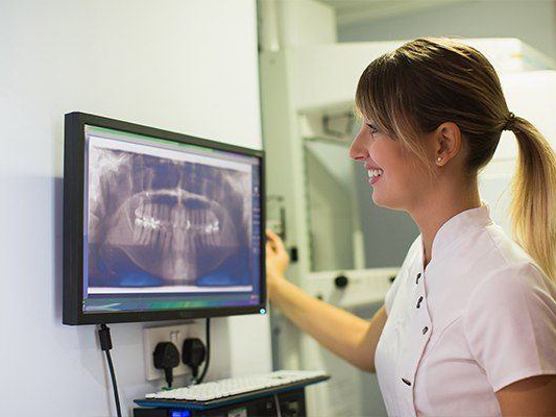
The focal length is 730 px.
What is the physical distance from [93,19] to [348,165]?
145cm

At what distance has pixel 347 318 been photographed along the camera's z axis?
182cm

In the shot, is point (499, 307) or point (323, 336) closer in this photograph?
point (499, 307)

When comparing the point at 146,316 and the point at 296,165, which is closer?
the point at 146,316

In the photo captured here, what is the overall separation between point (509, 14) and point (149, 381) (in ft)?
7.73

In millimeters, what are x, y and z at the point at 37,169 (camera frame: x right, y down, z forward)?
(-430, -70, 1298)

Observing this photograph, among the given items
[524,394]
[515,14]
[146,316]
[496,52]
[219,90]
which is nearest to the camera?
[524,394]

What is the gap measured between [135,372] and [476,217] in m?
0.74

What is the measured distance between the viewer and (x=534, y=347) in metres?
1.17

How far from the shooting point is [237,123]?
1.84 meters

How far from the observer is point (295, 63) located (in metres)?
2.35

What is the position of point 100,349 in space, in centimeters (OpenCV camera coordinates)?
(-34, 27, 139)

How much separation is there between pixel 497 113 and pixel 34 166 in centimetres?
85

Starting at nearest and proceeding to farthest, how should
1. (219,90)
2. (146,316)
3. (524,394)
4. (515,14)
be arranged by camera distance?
(524,394), (146,316), (219,90), (515,14)

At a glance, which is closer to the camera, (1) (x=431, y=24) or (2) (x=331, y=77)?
(2) (x=331, y=77)

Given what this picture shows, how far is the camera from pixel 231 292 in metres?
1.64

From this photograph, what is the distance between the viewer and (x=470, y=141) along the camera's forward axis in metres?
1.34

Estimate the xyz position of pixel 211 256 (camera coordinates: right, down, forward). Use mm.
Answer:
(-146, 106, 1593)

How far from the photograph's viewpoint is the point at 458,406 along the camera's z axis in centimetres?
127

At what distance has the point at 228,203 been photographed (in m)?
1.64

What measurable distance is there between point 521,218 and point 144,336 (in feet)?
2.61

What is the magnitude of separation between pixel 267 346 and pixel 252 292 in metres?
0.25

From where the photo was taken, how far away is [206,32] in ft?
5.76
